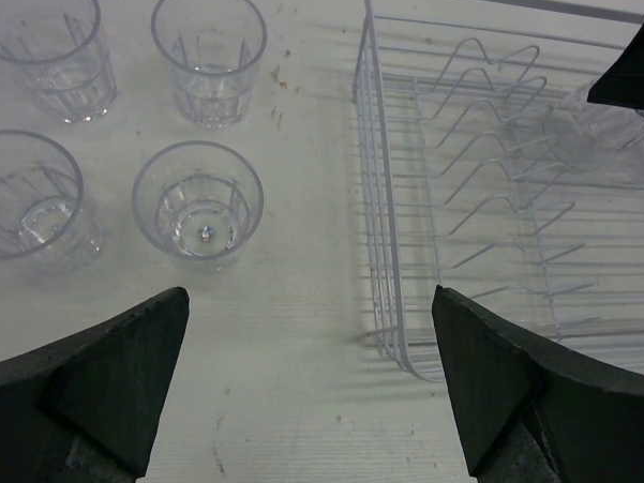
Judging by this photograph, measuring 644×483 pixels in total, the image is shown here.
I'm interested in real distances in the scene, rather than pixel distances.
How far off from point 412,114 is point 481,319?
1.187ft

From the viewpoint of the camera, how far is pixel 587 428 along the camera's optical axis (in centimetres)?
6.1

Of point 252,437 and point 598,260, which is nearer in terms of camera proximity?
point 252,437

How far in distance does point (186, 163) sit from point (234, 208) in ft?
0.220

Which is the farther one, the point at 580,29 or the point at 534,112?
the point at 580,29

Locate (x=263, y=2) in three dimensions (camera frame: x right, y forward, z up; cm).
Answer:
(-6.1, 43.2, 24.7)

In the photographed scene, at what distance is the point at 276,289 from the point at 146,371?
9.45 inches

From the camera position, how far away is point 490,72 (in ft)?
1.541

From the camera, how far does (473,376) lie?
10.8cm

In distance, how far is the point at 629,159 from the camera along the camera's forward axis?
0.479 m

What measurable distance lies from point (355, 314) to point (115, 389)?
277 millimetres

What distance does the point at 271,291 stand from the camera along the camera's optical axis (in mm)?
354

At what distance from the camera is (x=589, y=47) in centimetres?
51.6

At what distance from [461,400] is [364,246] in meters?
0.267

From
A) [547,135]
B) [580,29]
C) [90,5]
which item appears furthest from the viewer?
[580,29]

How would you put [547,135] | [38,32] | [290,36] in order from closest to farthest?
[38,32] → [290,36] → [547,135]

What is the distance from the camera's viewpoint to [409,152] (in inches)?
16.46

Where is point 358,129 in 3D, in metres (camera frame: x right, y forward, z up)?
(0.036, 0.414, 0.111)

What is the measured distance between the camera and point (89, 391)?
3.46 inches

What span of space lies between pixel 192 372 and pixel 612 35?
0.636 meters

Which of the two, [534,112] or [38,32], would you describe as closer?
[38,32]

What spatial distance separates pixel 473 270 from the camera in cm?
39.7

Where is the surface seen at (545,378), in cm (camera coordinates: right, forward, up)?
(4.0, 7.4, -2.5)
